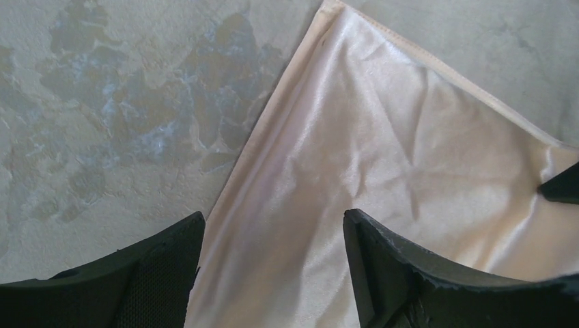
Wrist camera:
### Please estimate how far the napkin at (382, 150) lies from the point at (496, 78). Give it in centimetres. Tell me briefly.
About 10.5 cm.

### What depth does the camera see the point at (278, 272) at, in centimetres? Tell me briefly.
Roughly 18.0 cm.

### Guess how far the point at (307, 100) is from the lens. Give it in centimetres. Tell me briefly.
About 18.4 cm.

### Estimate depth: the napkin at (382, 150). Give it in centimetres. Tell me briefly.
It's 19.3 cm away.

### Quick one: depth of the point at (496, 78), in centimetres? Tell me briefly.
Approximately 21.0 cm.

